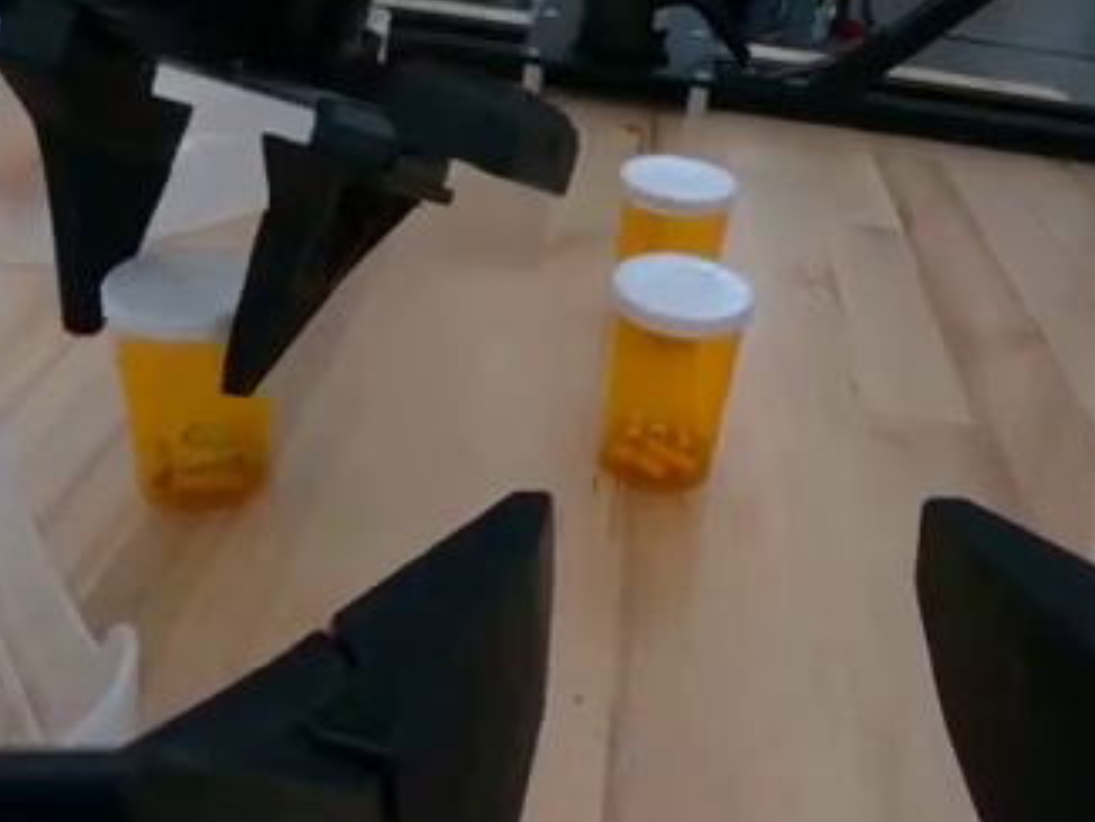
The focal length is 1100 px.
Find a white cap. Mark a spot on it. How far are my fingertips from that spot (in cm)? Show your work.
Where the fingertips would meet: pixel (756, 559), depth ≈ 11.0 cm
White cap: pixel (682, 294), depth ≈ 33.2 cm
Ahead = object depth − fingertip depth = 33.2 − 11.0 = 22.2 cm
Right of the fingertips ≈ -0.2 cm
Down from the fingertips ≈ -4.1 cm
Distance = √(ahead² + right² + down²) = √(22.2² + (-0.2)² + (-4.1)²) = 22.6 cm
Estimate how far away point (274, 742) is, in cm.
6.0
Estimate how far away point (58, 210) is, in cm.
28.8
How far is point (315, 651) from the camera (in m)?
0.072
